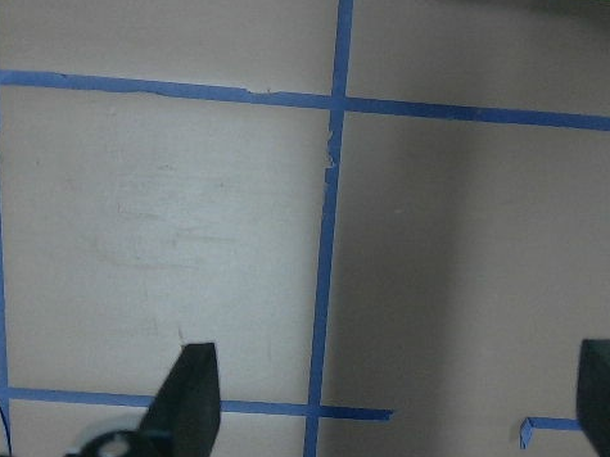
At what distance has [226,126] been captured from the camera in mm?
422

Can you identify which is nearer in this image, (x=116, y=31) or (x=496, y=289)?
(x=116, y=31)

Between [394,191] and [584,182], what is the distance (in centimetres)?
13.8

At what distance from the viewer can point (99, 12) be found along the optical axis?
0.408 m

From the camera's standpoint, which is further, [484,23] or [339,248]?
[339,248]

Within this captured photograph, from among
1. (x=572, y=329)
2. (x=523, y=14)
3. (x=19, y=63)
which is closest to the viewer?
(x=523, y=14)

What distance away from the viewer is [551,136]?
16.22 inches

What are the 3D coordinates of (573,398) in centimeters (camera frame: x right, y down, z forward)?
(21.1, 13.5, 46.2)

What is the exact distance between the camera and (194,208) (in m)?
0.437

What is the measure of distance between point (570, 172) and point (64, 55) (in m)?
0.361

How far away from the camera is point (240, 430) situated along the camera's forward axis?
1.583ft

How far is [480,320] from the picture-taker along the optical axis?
45.0 centimetres

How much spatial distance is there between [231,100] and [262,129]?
0.028 metres

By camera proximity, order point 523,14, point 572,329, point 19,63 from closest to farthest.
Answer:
point 523,14, point 19,63, point 572,329

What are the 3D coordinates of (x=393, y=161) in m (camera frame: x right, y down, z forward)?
(0.063, -0.048, 0.422)

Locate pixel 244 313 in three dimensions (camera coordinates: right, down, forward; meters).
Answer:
(-0.045, 0.064, 0.456)

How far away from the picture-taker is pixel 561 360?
0.455 metres

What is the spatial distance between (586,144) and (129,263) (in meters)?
0.340

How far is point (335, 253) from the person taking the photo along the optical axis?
0.442m

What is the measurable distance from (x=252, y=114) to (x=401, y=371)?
0.735 ft

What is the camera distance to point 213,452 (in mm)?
489

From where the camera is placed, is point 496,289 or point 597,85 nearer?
point 597,85

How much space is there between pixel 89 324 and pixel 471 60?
337mm
